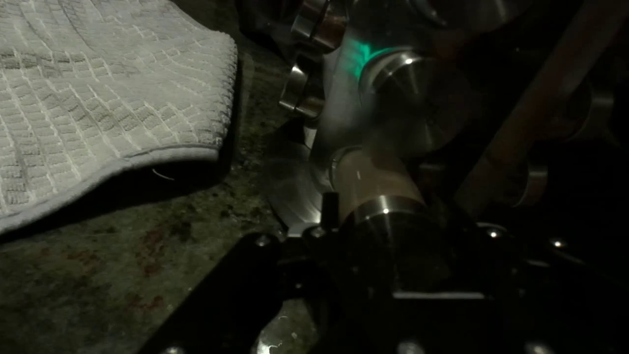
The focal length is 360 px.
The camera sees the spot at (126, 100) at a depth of 11 in.
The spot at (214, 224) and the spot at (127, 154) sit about 3 in from each other.
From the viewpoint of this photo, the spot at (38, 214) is 8 in away.
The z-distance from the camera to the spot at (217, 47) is 16 in.
